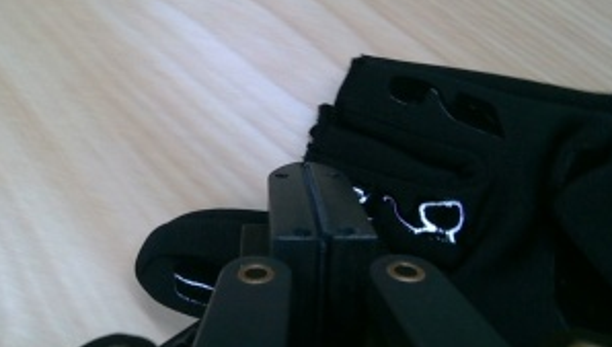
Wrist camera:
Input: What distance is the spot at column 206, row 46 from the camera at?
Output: 137 mm
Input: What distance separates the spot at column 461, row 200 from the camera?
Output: 103 mm
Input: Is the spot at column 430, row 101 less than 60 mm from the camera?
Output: no
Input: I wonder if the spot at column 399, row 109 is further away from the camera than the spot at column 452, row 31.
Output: no
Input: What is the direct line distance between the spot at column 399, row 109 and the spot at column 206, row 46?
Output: 63 mm
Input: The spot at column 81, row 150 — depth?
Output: 119 mm
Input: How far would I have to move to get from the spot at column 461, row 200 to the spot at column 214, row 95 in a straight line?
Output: 73 mm
